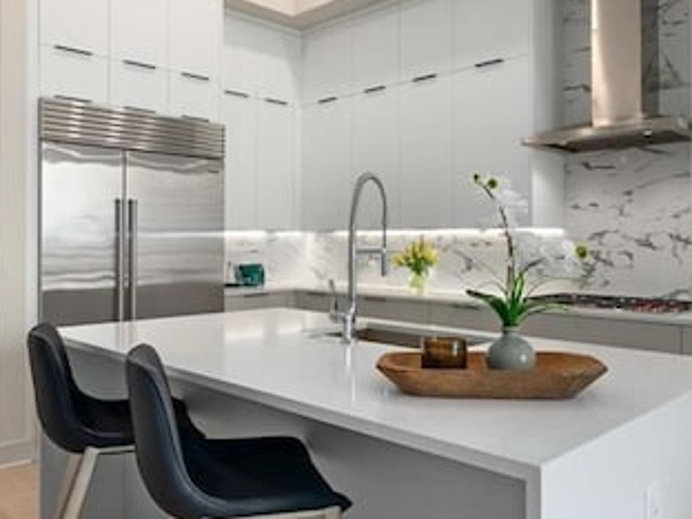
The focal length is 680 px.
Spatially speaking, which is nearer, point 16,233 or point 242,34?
point 16,233

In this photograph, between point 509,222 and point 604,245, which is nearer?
point 509,222

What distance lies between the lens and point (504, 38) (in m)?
4.01

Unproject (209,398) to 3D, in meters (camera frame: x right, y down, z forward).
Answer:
(-0.44, 0.45, 2.32)

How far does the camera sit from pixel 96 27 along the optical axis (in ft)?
13.5

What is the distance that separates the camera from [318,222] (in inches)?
211

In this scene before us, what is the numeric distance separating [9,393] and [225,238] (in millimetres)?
1769

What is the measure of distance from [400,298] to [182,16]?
2304 mm

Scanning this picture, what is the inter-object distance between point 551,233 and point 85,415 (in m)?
2.96

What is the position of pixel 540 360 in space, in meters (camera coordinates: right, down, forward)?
(0.48, 0.25, 1.64)

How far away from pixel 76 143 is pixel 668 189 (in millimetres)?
3357

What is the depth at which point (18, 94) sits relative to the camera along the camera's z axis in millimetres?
3794

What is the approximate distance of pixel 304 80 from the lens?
17.9ft

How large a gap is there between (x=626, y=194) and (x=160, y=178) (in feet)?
9.37

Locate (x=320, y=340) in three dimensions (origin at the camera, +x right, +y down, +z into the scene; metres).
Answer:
(-0.08, 0.27, 2.34)

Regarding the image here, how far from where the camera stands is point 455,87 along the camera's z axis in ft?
14.1

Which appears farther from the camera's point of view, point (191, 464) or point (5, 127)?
point (5, 127)

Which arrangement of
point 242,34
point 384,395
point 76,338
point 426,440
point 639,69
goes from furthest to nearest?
point 242,34
point 639,69
point 76,338
point 384,395
point 426,440

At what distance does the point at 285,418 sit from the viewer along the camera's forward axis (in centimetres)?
207

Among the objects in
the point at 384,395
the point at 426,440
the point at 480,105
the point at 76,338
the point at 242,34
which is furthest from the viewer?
the point at 242,34

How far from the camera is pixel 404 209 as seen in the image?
4.68m

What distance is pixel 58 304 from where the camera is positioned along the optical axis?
3981mm

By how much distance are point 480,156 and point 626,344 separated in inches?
59.6
